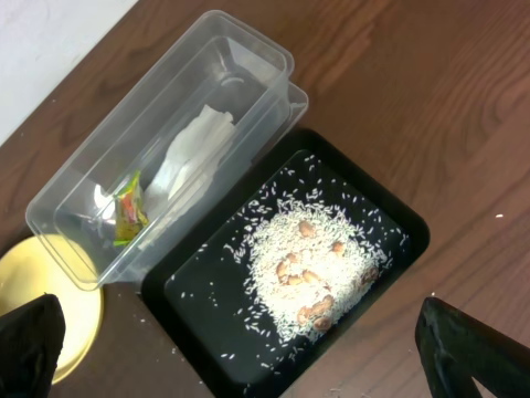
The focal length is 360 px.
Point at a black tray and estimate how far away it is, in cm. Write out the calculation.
Pixel: (195, 297)
Opposite edges: (188, 360), (370, 178)
Span in the image = √((370 - 188)² + (360 - 178)²) = 257 px
Physical span ≈ 28.6 cm
Distance from the camera = focal length × physical span / span in the image = 360 × 28.6 / 257 = 40.1 cm
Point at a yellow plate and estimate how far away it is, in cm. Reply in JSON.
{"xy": [29, 275], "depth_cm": 48.4}
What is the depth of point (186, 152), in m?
0.451
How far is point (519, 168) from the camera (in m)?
0.375
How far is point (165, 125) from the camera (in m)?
0.466
